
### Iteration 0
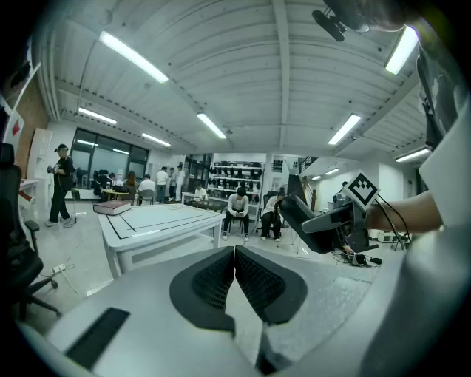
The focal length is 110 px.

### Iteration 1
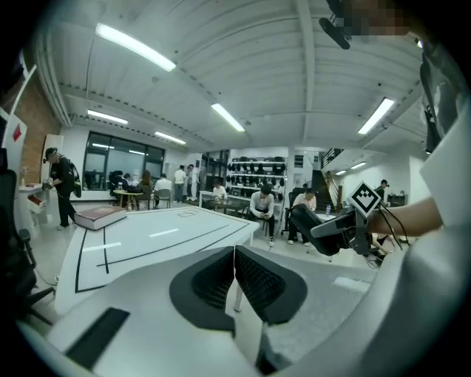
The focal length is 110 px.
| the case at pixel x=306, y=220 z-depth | 25 cm |
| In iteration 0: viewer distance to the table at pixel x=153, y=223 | 50 cm |
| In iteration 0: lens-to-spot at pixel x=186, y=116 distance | 268 cm |
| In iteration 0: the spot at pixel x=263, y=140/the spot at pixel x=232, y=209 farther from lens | the spot at pixel x=263, y=140 |
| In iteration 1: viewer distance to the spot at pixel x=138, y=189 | 177 cm |
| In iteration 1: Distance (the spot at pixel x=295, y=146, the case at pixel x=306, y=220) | 396 cm |
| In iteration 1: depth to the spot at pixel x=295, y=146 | 341 cm |
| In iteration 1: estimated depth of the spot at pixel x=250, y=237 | 58 cm |
